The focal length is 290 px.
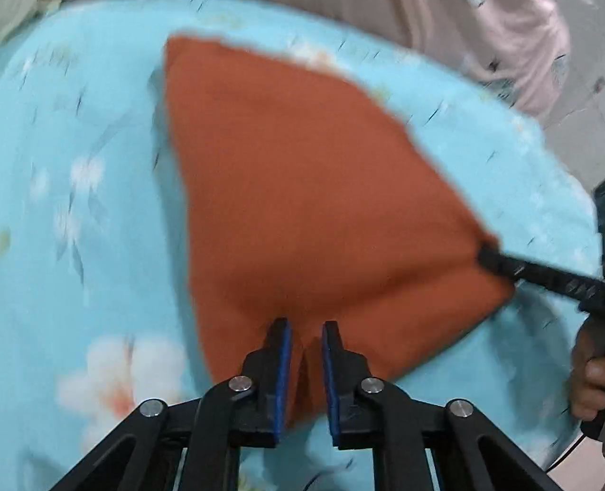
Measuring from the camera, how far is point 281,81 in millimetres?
213

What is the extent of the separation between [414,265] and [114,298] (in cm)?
16.1

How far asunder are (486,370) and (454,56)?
2.090 feet

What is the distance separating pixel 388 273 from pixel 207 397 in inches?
4.32

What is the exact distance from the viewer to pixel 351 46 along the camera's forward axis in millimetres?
400

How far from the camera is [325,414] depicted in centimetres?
11.9

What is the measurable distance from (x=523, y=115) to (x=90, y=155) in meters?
0.968

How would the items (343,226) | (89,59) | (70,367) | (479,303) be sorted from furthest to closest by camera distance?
(89,59), (479,303), (343,226), (70,367)

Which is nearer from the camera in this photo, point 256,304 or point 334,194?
point 256,304

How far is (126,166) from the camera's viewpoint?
16.1 centimetres

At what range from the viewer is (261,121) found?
0.170 meters

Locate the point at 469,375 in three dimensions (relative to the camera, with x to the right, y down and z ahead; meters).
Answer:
(0.114, 0.088, 0.163)

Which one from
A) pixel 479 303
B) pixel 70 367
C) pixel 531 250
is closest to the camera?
pixel 70 367

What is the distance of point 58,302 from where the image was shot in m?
0.104

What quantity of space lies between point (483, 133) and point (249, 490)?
1.830ft

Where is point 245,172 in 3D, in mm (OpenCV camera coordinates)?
(-29, -36, 142)

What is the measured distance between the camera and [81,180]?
0.143 meters

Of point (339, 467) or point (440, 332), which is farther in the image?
point (440, 332)

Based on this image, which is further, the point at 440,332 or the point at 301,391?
the point at 440,332

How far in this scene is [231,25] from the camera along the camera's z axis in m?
0.306

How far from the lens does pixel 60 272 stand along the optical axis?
11.2 centimetres

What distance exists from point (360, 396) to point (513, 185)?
1.423ft

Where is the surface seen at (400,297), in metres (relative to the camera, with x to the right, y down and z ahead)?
(0.053, 0.028, 0.150)
